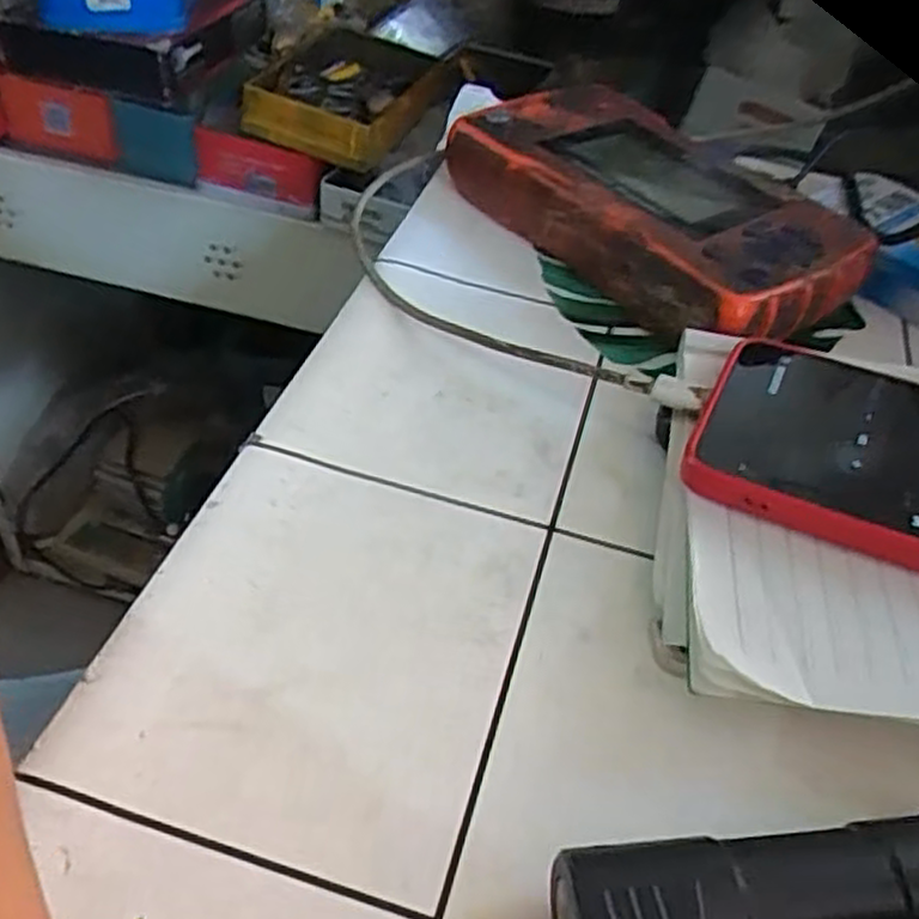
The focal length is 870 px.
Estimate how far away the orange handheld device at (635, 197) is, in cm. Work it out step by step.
Opposite edges: (458, 119), (825, 317)
True size ≈ 18.4 cm
Size in pixels = √((825 − 458)² + (317 − 119)²) = 417 px
Depth = focal length × true size / size in pixels = 870 × 18.4 / 417 = 38.4 cm
